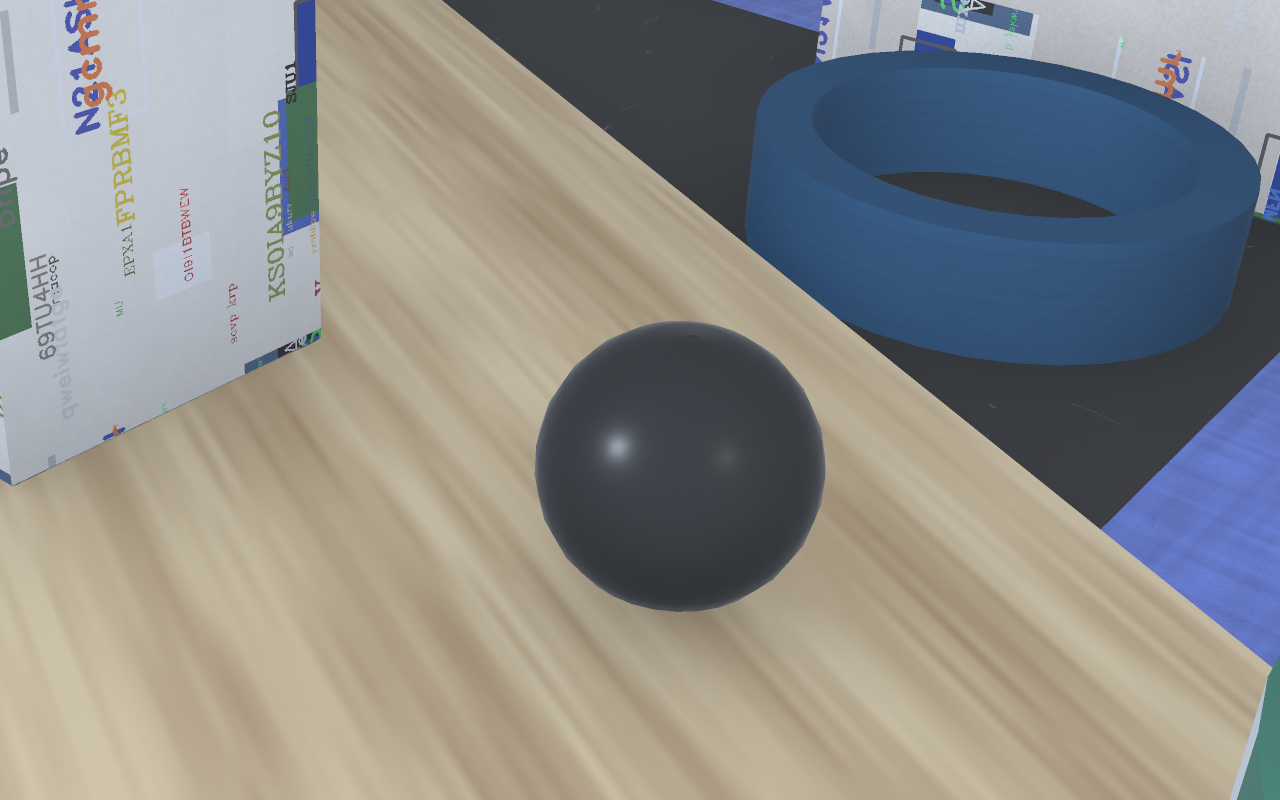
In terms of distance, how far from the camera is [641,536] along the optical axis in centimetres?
21.7

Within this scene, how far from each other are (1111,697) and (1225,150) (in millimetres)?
165

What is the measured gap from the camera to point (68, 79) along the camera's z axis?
233 millimetres

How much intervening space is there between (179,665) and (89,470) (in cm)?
4.7

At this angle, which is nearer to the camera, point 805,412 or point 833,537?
point 805,412

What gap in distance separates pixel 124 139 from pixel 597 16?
0.810ft

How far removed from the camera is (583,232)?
336 millimetres

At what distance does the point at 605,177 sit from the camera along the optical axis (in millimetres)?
358

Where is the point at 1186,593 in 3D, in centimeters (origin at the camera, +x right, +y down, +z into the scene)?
(8.1, 2.9, 26.8)

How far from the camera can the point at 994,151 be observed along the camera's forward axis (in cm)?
39.7

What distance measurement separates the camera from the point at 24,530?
24.2 centimetres

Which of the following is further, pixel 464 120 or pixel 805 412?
pixel 464 120

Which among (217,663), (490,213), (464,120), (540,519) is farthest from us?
(464,120)

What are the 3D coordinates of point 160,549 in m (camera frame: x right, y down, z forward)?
(-0.064, 0.020, 0.241)

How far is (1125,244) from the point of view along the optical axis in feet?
1.035

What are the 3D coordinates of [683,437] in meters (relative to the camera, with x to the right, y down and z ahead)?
(0.005, 0.004, 0.215)

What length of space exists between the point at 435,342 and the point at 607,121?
0.430 feet

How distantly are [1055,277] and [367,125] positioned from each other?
0.144m

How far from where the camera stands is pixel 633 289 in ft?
1.040

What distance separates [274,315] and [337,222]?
0.178ft

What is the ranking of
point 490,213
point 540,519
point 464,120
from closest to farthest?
point 540,519 < point 490,213 < point 464,120

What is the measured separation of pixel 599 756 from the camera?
0.212 meters

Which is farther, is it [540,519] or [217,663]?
[540,519]
